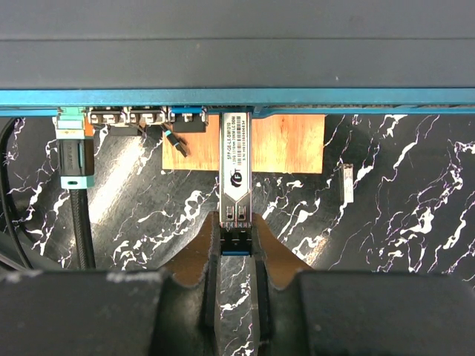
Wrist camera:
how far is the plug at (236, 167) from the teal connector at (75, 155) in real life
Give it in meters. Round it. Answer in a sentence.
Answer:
The segment joining the teal connector at (75, 155) and the plug at (236, 167) has a length of 0.07 meters.
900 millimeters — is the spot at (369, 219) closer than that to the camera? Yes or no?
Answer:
Yes
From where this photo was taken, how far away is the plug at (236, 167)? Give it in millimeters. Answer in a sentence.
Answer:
The plug at (236, 167) lies at roughly 123 millimeters from the camera.
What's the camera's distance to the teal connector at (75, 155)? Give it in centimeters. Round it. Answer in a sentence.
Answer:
From the viewpoint of this photo, the teal connector at (75, 155) is 12 centimeters away.
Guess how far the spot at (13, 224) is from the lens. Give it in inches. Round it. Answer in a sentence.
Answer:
Looking through the camera, the spot at (13, 224) is about 16 inches away.
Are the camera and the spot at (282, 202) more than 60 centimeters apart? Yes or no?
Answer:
No
